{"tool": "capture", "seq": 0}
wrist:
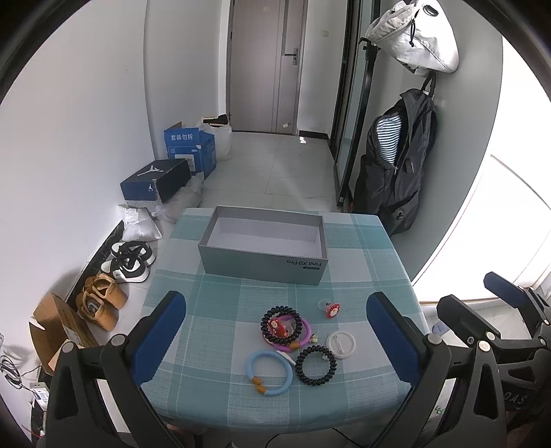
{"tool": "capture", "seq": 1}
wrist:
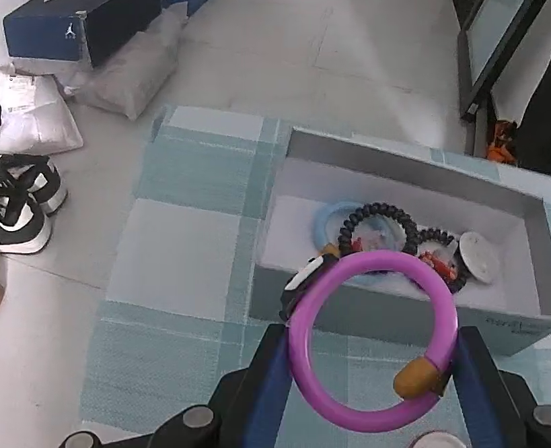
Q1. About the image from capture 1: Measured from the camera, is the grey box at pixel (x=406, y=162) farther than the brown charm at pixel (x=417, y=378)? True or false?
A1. True

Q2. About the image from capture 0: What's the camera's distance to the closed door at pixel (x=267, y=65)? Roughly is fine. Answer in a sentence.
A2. It's about 71 inches away.

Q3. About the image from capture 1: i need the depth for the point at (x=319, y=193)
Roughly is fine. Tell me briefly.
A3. About 11 inches from the camera.

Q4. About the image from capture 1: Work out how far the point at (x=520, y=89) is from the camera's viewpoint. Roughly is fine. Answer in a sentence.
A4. I'd say 34 inches.

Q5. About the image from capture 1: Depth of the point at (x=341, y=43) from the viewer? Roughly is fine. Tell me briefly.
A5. Somewhere near 49 inches.

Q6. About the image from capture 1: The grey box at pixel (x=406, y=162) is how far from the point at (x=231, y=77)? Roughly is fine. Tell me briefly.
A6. Roughly 35 inches.

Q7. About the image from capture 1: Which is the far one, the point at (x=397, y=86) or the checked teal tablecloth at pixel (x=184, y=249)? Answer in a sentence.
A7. The point at (x=397, y=86) is the more distant one.

